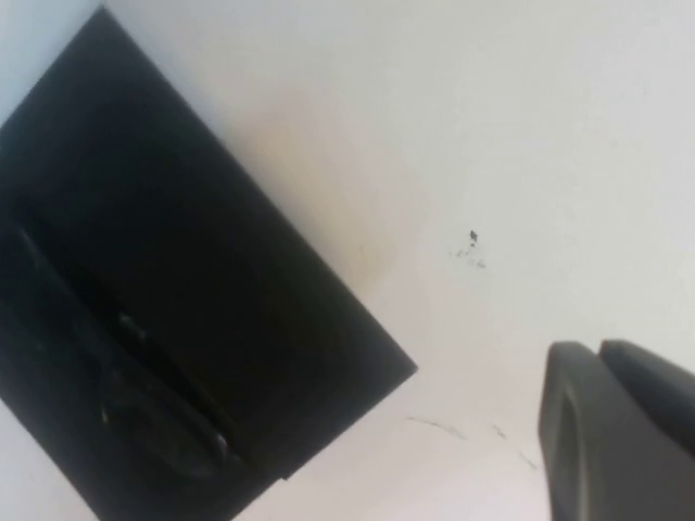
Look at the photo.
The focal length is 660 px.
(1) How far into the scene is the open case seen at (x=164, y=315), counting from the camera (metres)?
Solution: 0.263 m
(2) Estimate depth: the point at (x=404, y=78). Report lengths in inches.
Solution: 12.1 in
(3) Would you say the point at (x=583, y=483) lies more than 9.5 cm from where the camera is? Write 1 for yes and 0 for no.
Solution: 0
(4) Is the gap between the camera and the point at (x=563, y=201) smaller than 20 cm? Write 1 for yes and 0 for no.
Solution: 0
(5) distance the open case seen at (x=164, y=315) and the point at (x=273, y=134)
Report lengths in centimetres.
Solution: 10.4 cm
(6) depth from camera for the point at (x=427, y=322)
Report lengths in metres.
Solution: 0.299 m
